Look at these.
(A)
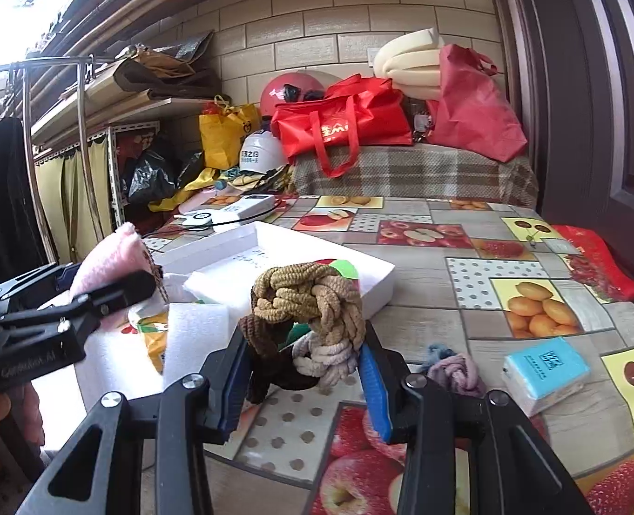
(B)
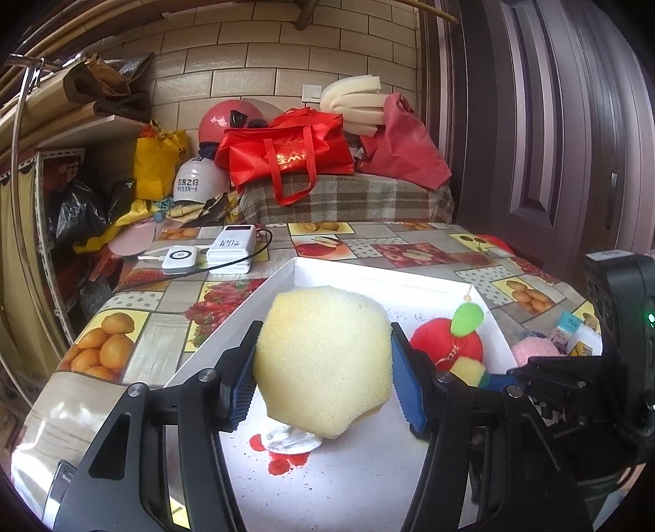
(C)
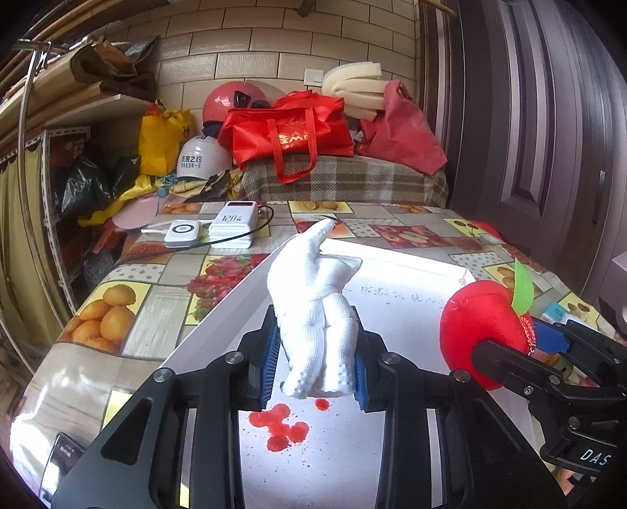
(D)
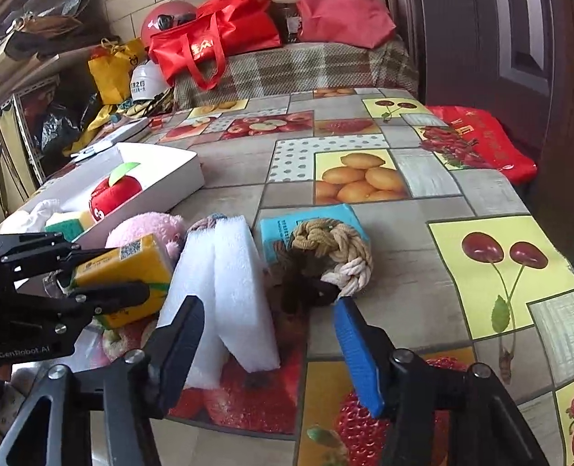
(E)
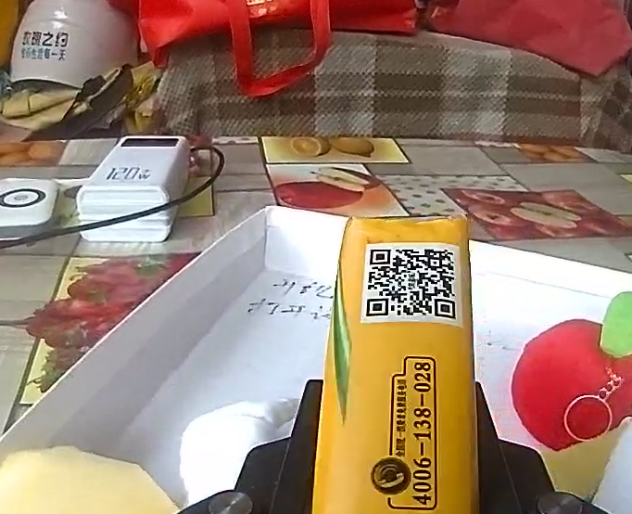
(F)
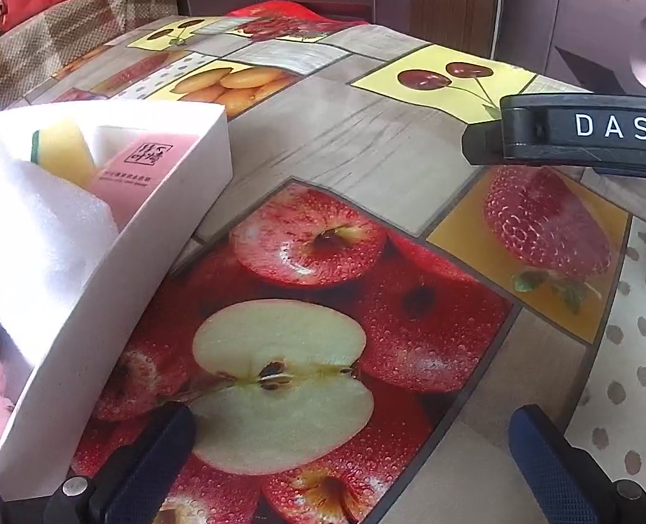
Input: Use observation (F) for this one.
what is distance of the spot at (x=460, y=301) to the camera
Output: 5.3 inches
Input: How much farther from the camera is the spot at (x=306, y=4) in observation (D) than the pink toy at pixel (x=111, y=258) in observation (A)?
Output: 17.1 inches
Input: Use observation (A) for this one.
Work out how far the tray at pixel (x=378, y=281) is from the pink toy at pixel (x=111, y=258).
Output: 8.8 inches
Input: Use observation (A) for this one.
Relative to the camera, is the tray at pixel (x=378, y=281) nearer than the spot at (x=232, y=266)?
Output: yes
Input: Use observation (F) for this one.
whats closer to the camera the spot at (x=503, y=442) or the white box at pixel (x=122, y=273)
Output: the spot at (x=503, y=442)
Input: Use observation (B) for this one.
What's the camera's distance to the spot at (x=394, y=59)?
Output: 35.0 inches
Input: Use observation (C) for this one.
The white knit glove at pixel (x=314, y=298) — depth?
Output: 3.6 inches
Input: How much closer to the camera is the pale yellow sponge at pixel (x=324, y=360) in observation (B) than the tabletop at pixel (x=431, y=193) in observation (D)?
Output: 6.5 inches
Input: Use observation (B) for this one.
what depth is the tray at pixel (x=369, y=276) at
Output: 12.7 inches
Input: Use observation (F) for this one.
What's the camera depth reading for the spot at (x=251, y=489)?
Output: 3.9 inches
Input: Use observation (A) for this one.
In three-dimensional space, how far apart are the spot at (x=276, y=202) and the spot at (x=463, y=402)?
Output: 25.6 inches
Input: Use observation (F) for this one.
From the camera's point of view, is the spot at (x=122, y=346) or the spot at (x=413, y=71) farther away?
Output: the spot at (x=413, y=71)
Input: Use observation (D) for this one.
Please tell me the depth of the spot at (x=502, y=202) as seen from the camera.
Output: 9.0 inches
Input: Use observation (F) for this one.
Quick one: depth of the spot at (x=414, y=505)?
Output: 3.6 inches
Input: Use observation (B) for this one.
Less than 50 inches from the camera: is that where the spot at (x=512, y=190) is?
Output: yes
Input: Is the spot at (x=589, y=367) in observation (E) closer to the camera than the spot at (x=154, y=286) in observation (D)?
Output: no
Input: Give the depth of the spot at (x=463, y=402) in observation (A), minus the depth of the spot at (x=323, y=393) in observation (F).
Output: -1.9 inches
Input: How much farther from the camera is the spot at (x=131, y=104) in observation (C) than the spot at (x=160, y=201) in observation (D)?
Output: 8.7 inches
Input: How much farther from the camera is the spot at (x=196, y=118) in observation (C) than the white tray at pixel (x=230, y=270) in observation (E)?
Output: 20.6 inches
